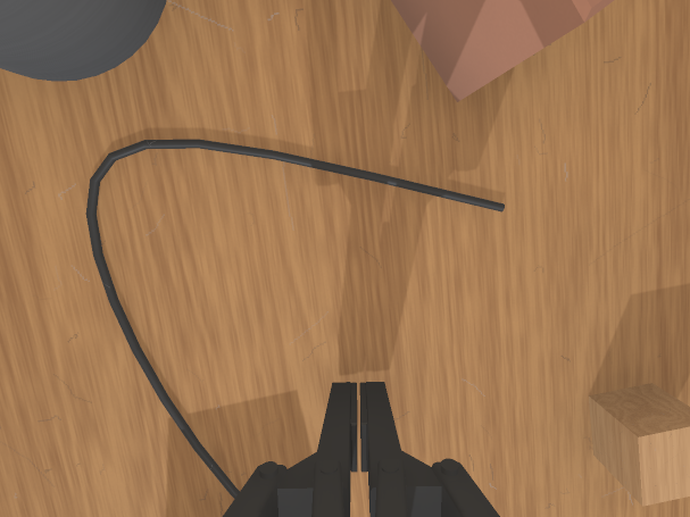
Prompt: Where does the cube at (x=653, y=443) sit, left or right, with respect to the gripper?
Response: right

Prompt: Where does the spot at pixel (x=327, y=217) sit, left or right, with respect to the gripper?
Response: left

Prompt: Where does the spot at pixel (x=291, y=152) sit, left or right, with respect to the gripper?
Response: left

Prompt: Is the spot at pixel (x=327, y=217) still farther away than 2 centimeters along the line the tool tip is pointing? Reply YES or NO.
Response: NO

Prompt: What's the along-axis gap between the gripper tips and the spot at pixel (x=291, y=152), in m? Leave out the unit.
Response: 0.009

